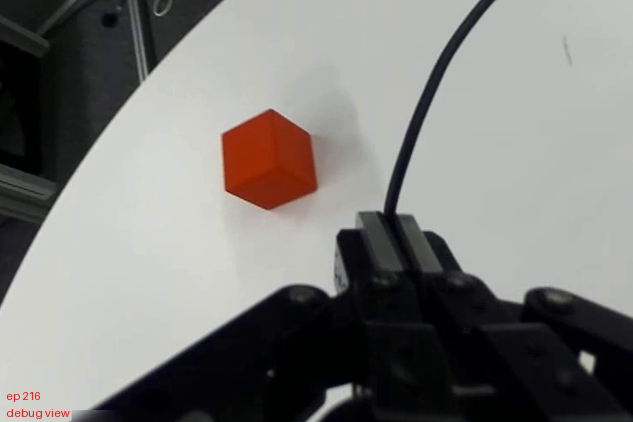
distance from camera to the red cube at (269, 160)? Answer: 18 in
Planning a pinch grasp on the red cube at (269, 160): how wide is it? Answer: 3 in
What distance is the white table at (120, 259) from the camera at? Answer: 24 in
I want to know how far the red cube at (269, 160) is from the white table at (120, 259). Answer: 10 in
